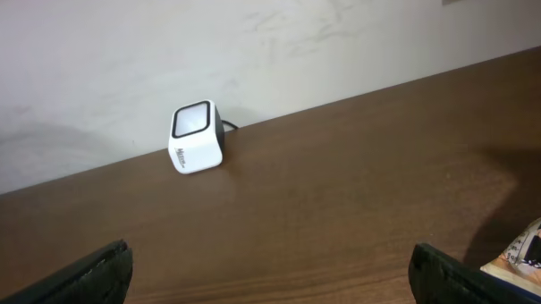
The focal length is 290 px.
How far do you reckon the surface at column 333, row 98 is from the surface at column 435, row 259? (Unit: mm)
553 mm

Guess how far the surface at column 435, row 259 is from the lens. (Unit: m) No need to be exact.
0.08 m

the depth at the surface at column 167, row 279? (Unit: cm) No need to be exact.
33 cm

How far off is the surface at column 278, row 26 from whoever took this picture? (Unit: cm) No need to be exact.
54 cm

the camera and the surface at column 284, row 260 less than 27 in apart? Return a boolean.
true

